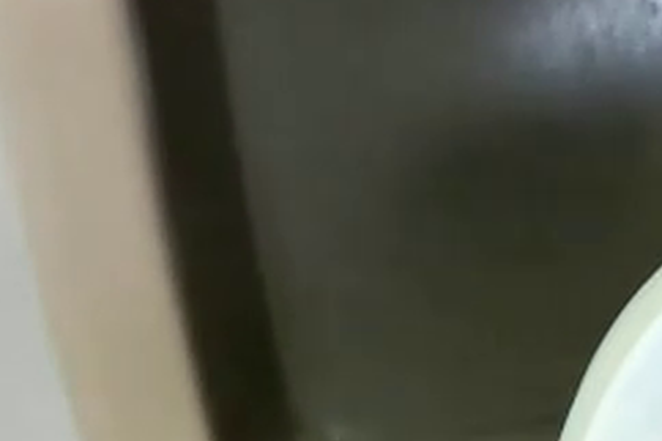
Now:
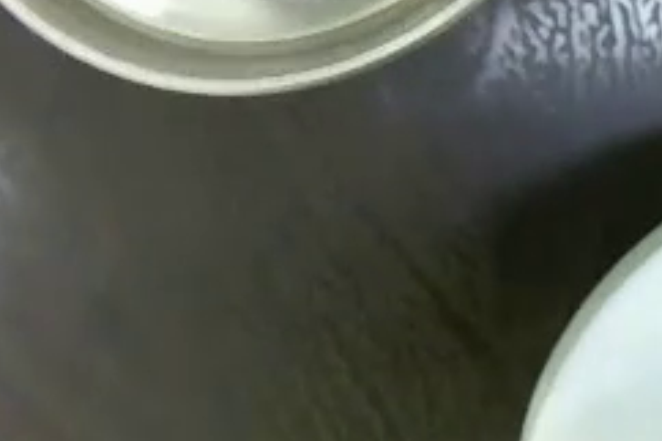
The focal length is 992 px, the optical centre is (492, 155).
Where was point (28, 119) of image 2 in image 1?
out of view
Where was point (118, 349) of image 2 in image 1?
out of view
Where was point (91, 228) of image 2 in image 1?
out of view
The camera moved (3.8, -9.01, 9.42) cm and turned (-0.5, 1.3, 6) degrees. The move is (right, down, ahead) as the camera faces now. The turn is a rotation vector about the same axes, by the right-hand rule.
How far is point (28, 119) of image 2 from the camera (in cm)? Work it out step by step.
Same point in image 1: out of view, so can't triangulate
Estimated depth ≈ 17.5 cm
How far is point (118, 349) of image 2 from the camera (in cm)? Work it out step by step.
Same point in image 1: out of view, so can't triangulate
Estimated depth ≈ 18.6 cm
